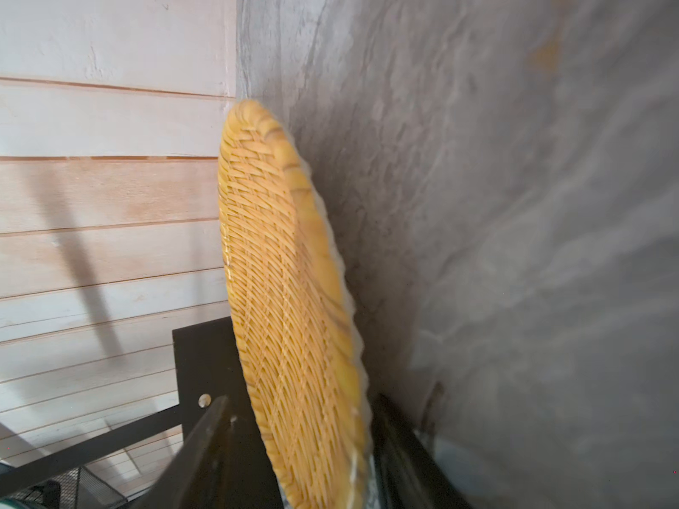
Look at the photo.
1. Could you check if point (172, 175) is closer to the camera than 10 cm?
nope
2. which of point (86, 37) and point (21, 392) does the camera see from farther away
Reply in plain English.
Point (21, 392) is more distant.
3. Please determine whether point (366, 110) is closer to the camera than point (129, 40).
yep
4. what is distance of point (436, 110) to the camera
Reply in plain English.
Approximately 6.4 cm.
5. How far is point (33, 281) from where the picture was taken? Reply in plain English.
Estimated at 24.1 cm.
